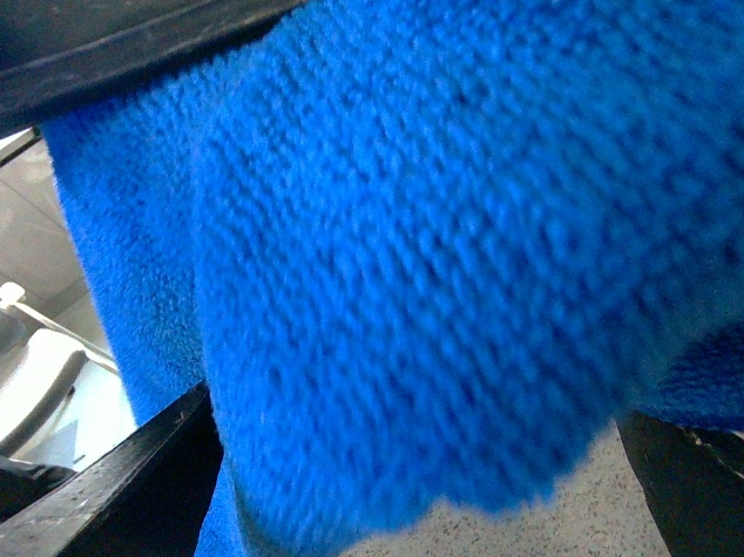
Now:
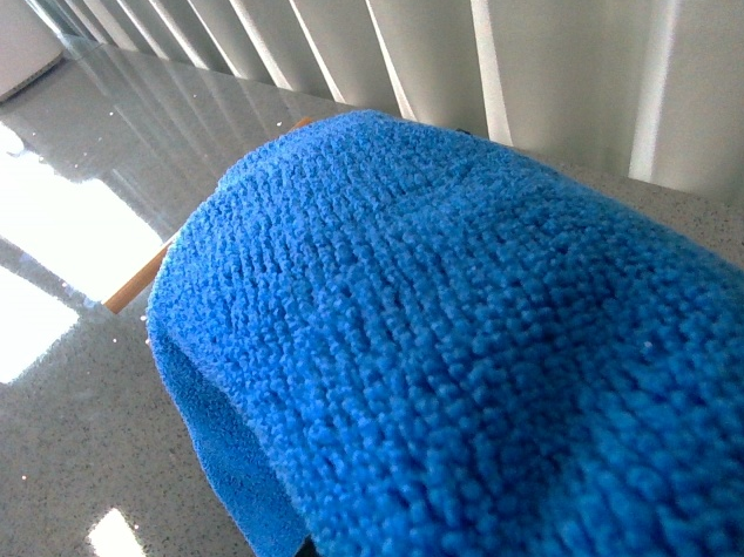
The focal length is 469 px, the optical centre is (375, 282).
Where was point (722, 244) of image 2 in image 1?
out of view
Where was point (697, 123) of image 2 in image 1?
out of view
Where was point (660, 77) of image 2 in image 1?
out of view
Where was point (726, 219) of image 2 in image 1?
out of view
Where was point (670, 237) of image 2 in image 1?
out of view
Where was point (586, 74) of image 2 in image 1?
out of view
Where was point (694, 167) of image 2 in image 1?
out of view
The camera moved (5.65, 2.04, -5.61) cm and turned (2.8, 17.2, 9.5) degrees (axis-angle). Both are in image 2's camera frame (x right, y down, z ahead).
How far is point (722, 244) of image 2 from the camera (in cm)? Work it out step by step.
Same point in image 1: out of view, so can't triangulate
Depth by eye ≈ 37.9 cm
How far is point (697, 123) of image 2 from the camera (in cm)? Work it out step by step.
Same point in image 1: out of view, so can't triangulate
Depth by eye ≈ 37.4 cm
